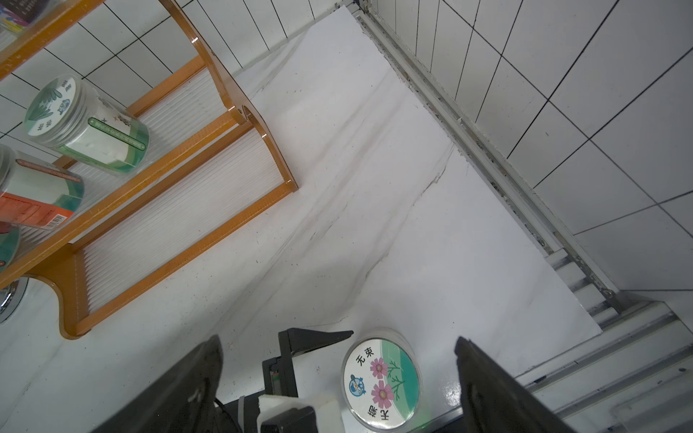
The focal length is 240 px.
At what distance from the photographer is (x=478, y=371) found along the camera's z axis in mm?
81

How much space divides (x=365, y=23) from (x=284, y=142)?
0.304 meters

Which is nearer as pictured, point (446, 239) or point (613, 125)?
point (613, 125)

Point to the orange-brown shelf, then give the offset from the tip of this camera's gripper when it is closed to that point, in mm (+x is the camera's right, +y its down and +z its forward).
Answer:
(179, 209), offset (-319, -64, 398)

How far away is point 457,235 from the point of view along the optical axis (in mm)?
349

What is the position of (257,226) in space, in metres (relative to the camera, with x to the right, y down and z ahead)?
(-0.143, 0.017, 0.438)

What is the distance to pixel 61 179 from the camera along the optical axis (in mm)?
323

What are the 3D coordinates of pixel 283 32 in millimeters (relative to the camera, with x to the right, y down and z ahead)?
(-126, -406, 573)

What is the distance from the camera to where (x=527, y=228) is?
1.147 feet

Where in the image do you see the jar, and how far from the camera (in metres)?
(380,379), 0.246 metres

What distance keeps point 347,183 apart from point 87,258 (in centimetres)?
58.0

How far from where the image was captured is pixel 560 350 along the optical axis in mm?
286

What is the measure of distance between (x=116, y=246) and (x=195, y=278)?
22.3 centimetres

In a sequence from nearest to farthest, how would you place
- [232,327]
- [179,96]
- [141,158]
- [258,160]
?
[141,158] → [179,96] → [232,327] → [258,160]

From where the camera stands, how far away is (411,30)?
0.475 meters

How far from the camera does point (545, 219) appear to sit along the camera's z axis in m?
0.352

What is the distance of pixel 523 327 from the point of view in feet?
0.986

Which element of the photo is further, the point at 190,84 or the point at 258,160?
the point at 258,160

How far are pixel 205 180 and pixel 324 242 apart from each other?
29.0cm
